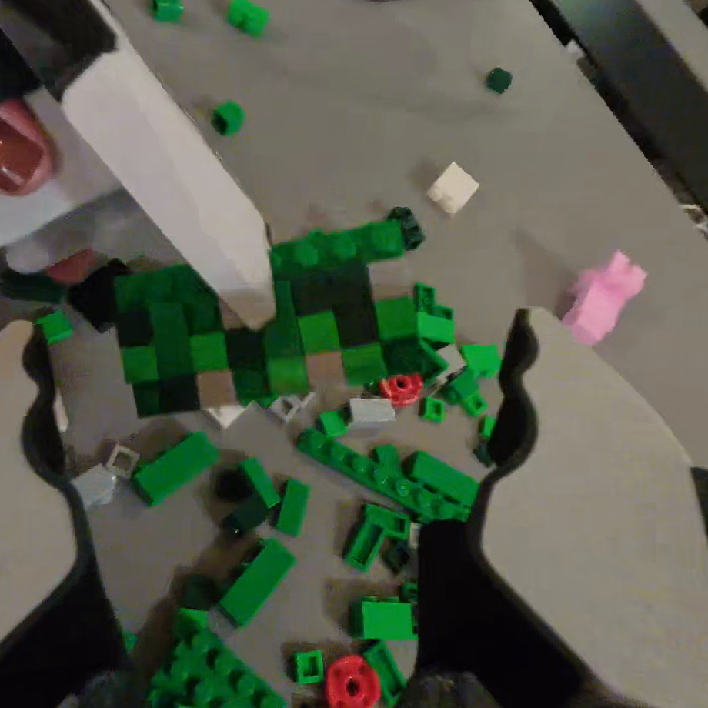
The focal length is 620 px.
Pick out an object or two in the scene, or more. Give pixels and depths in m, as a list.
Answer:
- green brick panel (246, 335): 0.128 m
- pink pig (602, 295): 0.280 m

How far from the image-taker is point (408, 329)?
5.00 inches

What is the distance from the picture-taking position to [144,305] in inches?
5.10

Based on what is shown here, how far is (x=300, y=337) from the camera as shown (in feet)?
0.419

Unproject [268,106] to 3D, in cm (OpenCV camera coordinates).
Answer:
(-3.9, -10.5, 26.1)

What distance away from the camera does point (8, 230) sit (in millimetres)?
119

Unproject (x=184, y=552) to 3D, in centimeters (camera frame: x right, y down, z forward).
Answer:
(-5.0, 5.7, 17.1)

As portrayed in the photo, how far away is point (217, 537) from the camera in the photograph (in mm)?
177

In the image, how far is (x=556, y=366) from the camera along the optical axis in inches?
4.32

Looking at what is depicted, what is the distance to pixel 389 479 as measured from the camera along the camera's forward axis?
0.676ft

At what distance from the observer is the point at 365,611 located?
181mm
